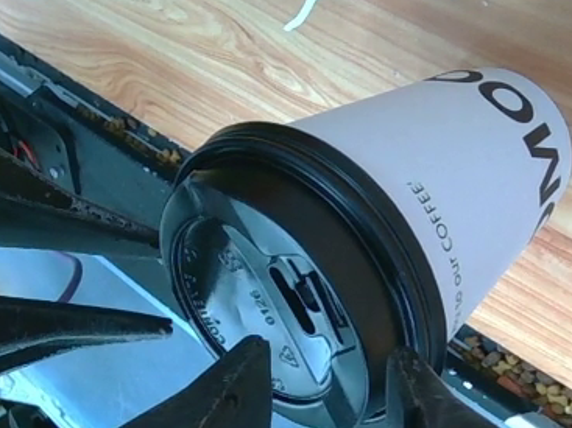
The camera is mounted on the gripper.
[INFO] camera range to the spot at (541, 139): 8.2 inches
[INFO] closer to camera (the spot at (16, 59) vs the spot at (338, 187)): the spot at (338, 187)
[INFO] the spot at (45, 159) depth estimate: 21.3 inches
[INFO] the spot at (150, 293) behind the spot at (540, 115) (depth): 12.3 inches
